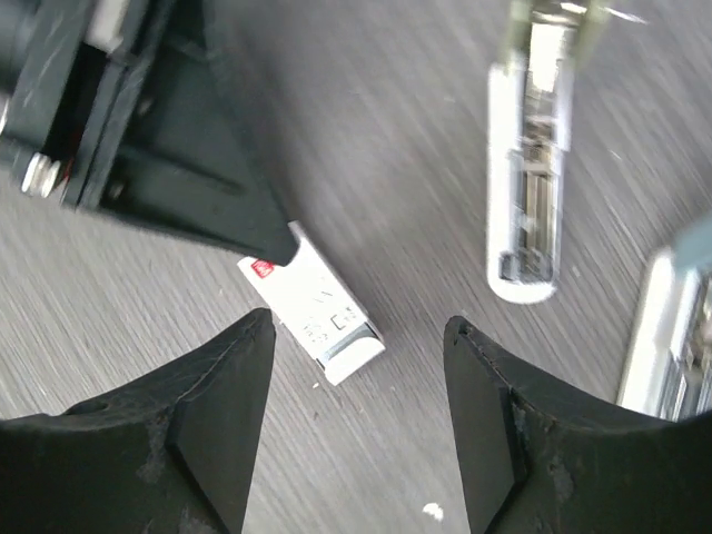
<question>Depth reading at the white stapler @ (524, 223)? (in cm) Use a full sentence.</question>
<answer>Measured from the camera, the white stapler @ (524, 223) is 20.2 centimeters away.</answer>
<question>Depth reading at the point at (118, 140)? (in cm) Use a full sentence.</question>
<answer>Measured from the camera, the point at (118, 140) is 14.4 centimeters away.</answer>
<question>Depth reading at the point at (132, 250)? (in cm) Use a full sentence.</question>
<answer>Measured from the camera, the point at (132, 250) is 23.5 centimeters away.</answer>
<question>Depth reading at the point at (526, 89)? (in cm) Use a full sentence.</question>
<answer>Measured from the camera, the point at (526, 89) is 18.0 centimeters away.</answer>
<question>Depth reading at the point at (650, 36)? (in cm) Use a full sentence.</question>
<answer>Measured from the camera, the point at (650, 36) is 20.3 centimeters away.</answer>
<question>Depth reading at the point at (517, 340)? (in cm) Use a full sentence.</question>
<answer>Measured from the camera, the point at (517, 340) is 21.8 centimeters away.</answer>
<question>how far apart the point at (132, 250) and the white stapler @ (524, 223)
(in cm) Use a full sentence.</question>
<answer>The actual distance between the point at (132, 250) and the white stapler @ (524, 223) is close to 18.3 centimeters.</answer>
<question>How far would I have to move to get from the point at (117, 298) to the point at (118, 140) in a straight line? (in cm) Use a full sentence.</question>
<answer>The straight-line distance between the point at (117, 298) and the point at (118, 140) is 11.8 centimeters.</answer>
